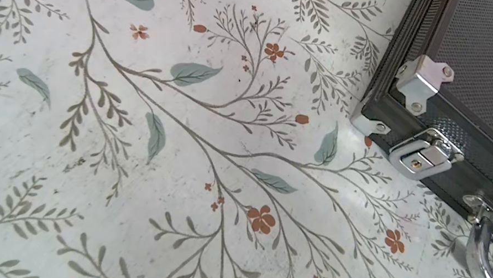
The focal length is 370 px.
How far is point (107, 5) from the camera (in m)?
0.211
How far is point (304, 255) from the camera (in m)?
0.201
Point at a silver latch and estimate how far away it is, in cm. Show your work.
Pixel: (426, 153)
Opposite edges: (398, 169), (451, 141)
Apparent size = √((451 − 398)² + (169 − 141)²) = 60 px
Physical size ≈ 3.5 cm
Depth = focal length × physical size / apparent size = 370 × 3.5 / 60 = 21.6 cm
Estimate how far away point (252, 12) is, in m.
0.244
